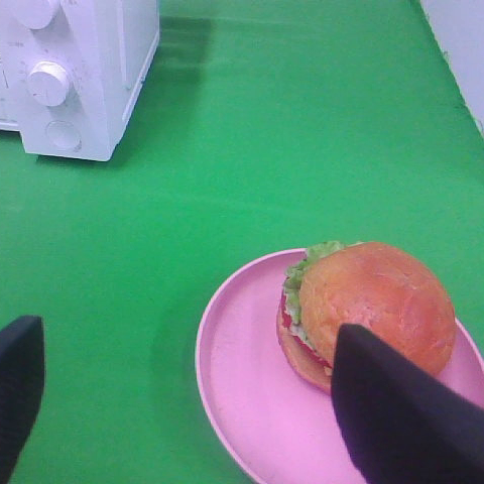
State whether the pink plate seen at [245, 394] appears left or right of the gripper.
Right.
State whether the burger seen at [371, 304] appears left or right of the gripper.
Right.
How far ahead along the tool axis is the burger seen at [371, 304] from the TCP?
About 16.6cm.
